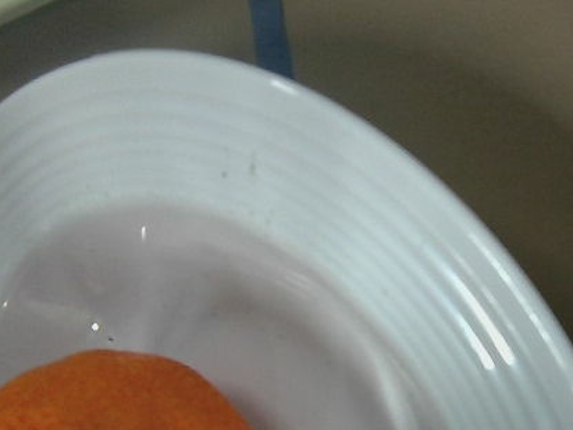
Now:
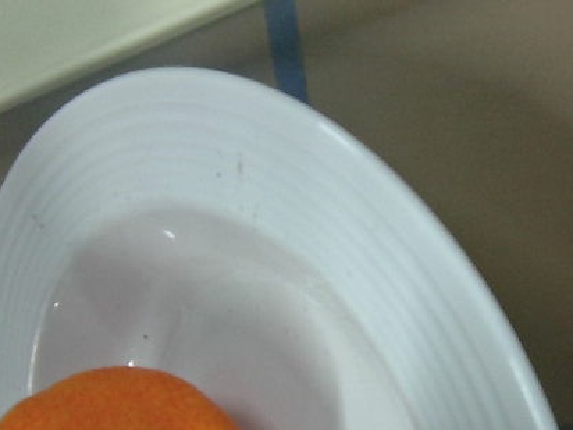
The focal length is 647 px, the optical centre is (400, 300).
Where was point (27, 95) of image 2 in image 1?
out of view
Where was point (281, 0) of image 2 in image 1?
out of view
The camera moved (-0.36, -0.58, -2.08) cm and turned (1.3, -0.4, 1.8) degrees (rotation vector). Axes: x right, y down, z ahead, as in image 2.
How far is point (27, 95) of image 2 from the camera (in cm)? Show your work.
Same point in image 1: out of view, so can't triangulate
Estimated depth ~ 22.4 cm
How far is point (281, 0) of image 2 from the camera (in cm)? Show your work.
Same point in image 1: out of view, so can't triangulate
Estimated depth ~ 17.5 cm
